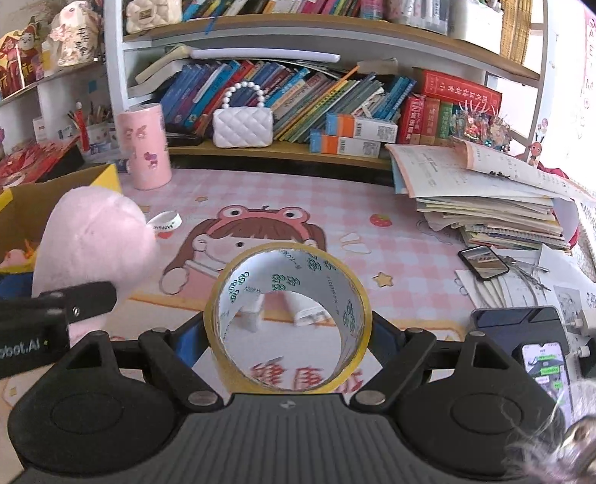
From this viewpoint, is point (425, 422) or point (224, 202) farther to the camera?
point (224, 202)

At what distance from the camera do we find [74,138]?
596 mm

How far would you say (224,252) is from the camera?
36.7 centimetres

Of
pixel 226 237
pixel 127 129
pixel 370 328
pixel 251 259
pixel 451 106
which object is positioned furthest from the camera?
pixel 451 106

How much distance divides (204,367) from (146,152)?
417mm

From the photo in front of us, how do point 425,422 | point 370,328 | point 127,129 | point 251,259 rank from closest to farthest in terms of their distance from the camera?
1. point 425,422
2. point 370,328
3. point 251,259
4. point 127,129

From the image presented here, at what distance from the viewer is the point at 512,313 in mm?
265

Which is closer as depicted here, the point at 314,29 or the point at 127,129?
the point at 127,129

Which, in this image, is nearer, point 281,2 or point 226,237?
point 226,237

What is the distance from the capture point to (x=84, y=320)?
11.4cm

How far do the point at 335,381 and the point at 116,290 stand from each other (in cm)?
12.7

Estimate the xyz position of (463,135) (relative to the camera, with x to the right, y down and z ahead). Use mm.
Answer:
(357, -230, 507)

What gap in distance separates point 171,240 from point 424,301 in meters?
0.35

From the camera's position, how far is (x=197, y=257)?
1.170ft

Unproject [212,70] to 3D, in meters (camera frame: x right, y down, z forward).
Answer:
(-0.188, -0.390, 0.539)

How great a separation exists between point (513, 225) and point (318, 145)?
40.8cm

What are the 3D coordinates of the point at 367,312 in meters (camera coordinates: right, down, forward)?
(0.032, 0.032, 0.126)

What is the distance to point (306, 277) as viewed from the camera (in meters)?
0.16

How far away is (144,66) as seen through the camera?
57.4 centimetres

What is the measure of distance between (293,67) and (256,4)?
0.575 ft

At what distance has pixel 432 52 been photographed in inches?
19.22

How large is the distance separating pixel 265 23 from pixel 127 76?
347 millimetres

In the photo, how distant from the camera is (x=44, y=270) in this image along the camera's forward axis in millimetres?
110
